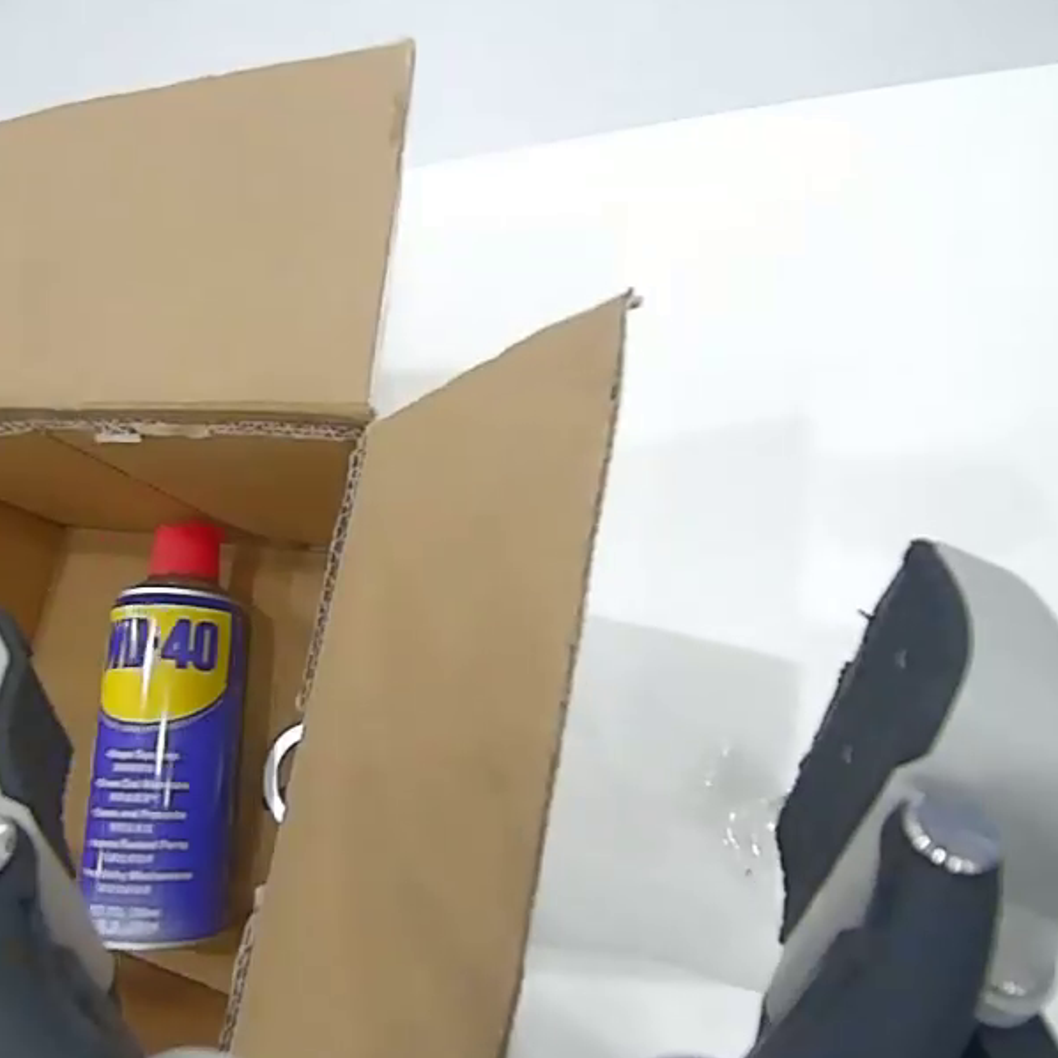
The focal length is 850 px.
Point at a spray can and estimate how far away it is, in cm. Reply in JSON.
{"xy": [167, 751], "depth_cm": 37.4}
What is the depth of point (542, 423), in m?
0.17
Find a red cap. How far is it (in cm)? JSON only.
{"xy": [190, 542], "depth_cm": 43.0}
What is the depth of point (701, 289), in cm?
40.7
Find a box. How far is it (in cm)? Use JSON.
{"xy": [96, 322], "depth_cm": 30.4}
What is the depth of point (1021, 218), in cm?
35.5
